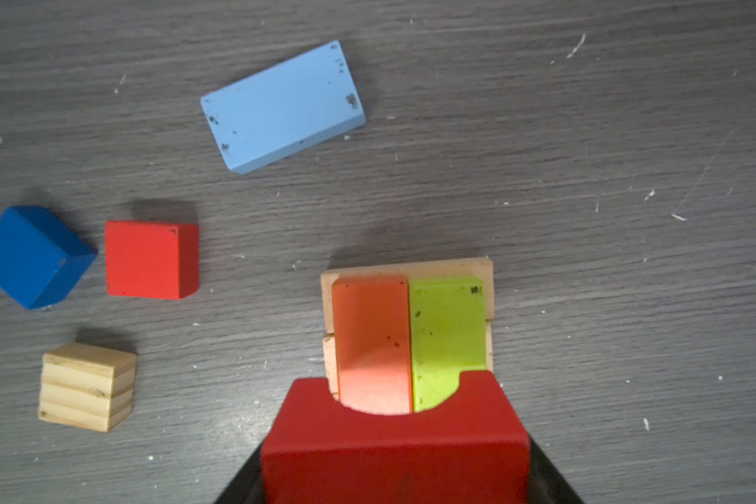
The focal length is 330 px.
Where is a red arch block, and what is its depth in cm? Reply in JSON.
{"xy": [394, 464], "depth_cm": 6.8}
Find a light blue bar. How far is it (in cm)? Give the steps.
Pixel: (284, 105)
Opposite edges: (215, 138), (353, 81)
Apparent span = √((353 - 215)² + (138 - 81)²) = 149 px
Real span ≈ 6.0 cm
Depth = focal length × real span / apparent span = 330 × 6.0 / 149 = 13.3 cm
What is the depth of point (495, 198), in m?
0.150
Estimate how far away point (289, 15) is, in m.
0.141
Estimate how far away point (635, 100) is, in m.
0.146
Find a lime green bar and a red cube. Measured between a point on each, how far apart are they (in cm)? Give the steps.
Lime green bar: pixel (448, 333), depth ≈ 12.7 cm
Red cube: pixel (149, 259), depth ≈ 13.7 cm
Difference across the image ≈ 12.7 cm
Depth difference = 13.7 - 12.7 = 1.0 cm
Distance = √(difference across the image² + depth difference²) = √(12.7² + 1.0²) = 12.7 cm
